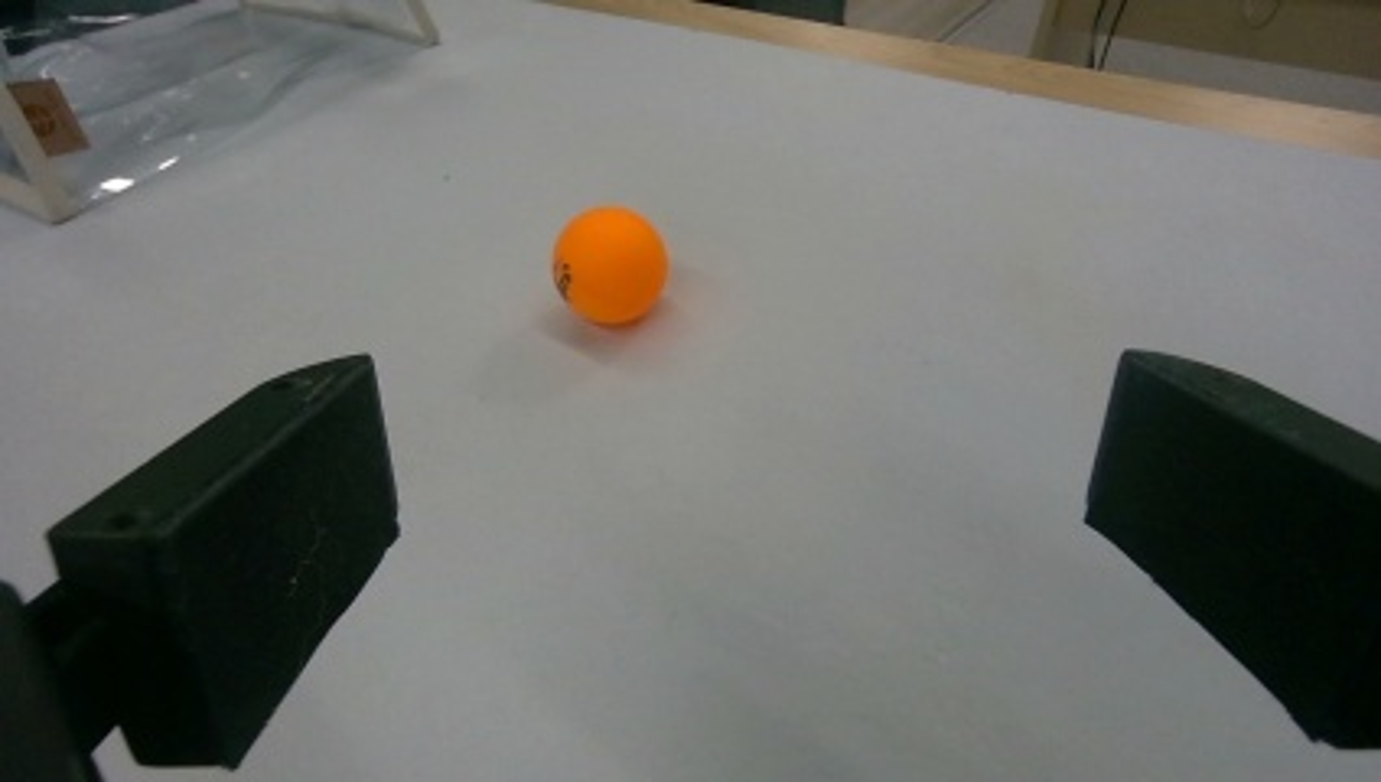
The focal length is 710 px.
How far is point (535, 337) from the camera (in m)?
0.26
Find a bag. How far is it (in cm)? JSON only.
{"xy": [148, 99], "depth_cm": 42.6}
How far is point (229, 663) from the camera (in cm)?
6.1
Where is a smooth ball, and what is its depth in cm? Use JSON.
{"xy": [610, 265], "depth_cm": 23.3}
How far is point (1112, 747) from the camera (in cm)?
15.0
